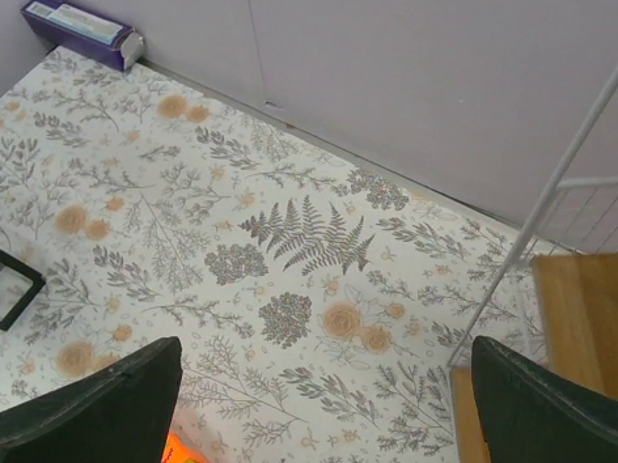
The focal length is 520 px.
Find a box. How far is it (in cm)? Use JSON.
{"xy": [76, 28], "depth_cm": 69.5}
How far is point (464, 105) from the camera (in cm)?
45.4
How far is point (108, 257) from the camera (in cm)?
59.2
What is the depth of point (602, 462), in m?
0.077
